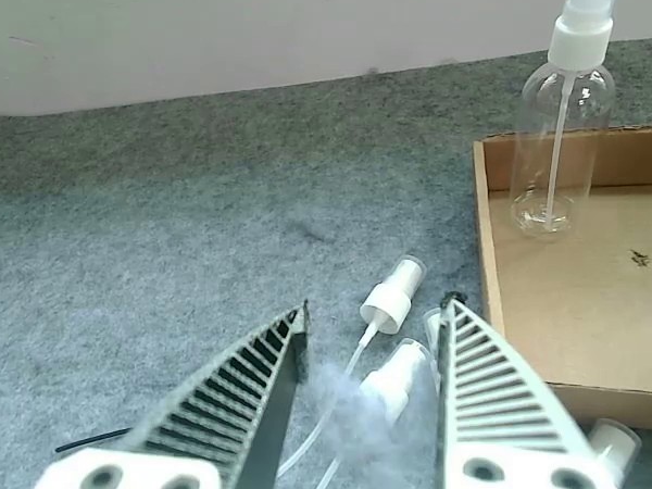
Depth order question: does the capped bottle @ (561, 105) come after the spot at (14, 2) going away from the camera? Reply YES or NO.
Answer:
NO.
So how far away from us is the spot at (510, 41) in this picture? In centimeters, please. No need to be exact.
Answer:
I'd estimate 41 centimeters.
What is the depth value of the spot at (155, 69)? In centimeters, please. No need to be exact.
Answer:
Close to 45 centimeters.
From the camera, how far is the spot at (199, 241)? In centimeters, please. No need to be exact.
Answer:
It's about 33 centimeters away.
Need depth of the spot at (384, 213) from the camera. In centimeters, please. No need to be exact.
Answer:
It's roughly 32 centimeters from the lens.
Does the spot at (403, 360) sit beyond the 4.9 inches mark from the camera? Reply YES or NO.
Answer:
YES.
